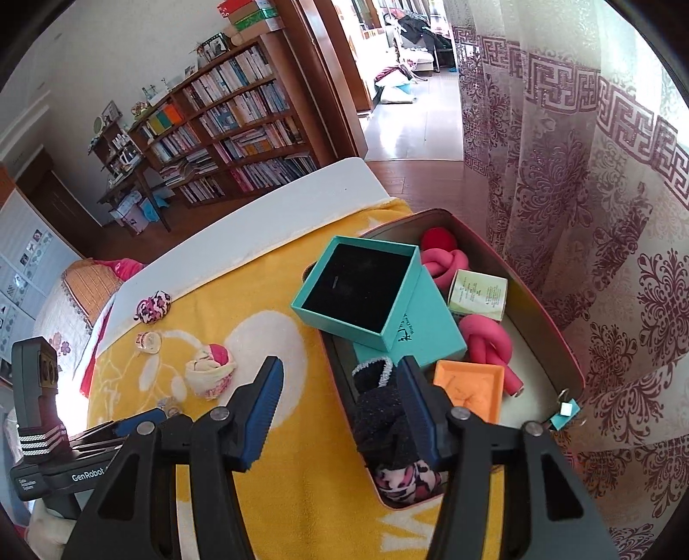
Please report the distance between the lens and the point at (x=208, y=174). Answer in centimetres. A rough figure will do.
approximately 175 centimetres
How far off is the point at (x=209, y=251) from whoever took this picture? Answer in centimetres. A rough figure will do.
approximately 48 centimetres
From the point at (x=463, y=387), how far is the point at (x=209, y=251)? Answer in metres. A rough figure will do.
approximately 0.49 metres
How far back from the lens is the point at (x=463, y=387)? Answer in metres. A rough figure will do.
approximately 0.17 metres
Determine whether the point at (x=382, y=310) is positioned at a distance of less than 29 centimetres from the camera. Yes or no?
yes
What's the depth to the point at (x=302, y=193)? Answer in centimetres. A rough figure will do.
approximately 48 centimetres
